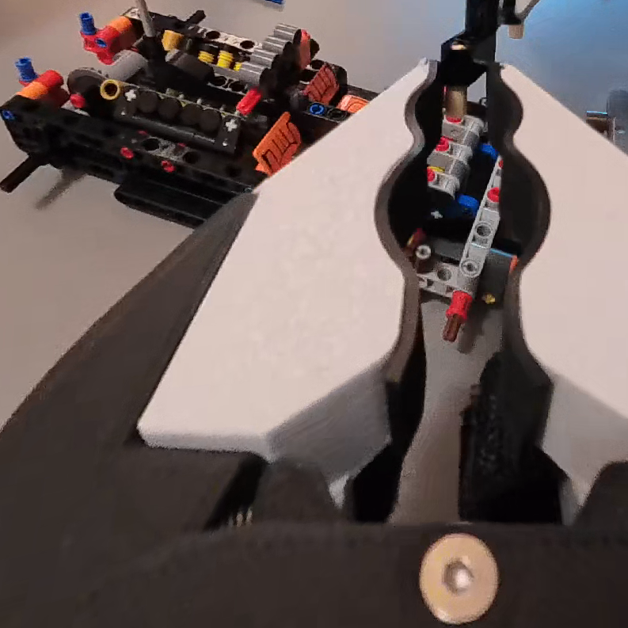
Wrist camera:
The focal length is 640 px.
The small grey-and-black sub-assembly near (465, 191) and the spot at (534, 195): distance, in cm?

13.8 cm

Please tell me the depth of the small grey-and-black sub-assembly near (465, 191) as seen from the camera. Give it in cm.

22.3 cm

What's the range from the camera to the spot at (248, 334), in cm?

8.0 cm

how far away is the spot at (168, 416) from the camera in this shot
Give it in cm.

7.5 cm

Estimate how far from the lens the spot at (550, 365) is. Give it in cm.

7.0 cm

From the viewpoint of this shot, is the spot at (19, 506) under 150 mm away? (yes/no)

yes

